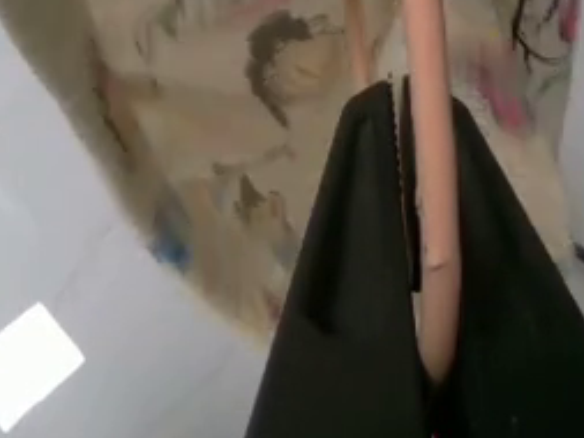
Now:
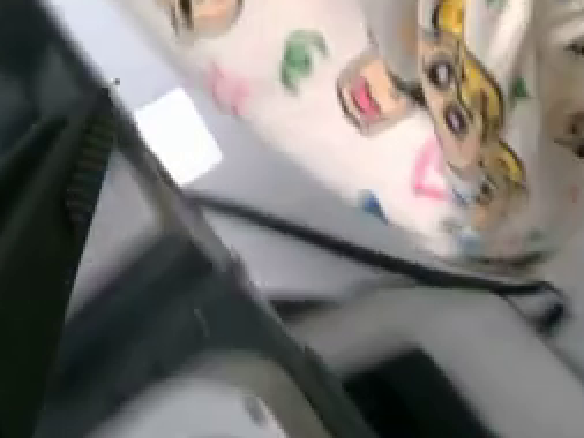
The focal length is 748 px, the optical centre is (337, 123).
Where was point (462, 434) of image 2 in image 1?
out of view
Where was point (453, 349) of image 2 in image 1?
out of view
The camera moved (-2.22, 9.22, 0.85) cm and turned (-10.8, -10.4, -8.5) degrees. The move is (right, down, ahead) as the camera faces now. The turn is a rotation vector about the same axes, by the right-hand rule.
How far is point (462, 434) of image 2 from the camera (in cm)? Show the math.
In image 1: out of view, so can't triangulate
Depth ≈ 75.8 cm
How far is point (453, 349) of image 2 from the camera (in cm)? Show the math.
In image 1: out of view, so can't triangulate
Depth ≈ 80.1 cm
